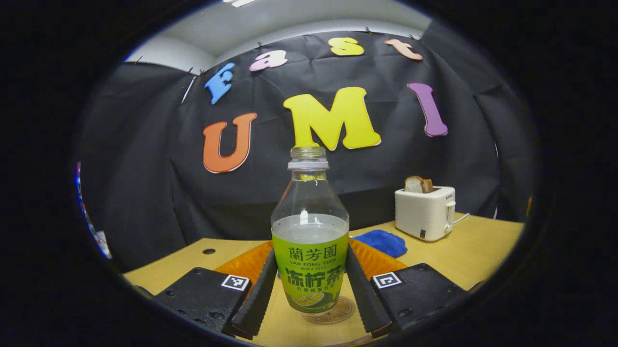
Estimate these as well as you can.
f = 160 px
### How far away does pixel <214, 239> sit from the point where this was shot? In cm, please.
58.2 cm

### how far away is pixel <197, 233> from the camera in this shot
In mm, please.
579 mm

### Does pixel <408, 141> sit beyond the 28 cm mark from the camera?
yes

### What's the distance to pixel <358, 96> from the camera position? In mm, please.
526 mm

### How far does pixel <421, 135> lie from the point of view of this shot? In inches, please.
18.8 in

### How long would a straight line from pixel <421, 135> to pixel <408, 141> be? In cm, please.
7.8 cm

